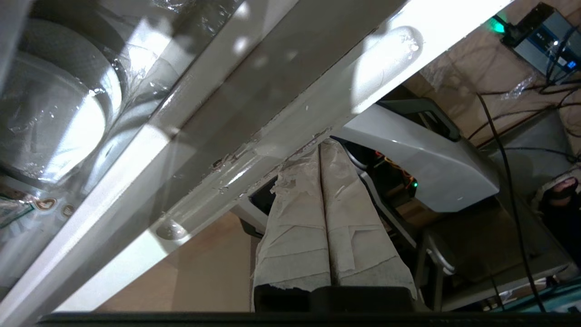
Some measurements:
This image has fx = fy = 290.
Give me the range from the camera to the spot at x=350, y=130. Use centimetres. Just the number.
52.3
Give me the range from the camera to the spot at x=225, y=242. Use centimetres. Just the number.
132.6
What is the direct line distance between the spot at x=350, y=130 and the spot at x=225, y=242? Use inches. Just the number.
39.0
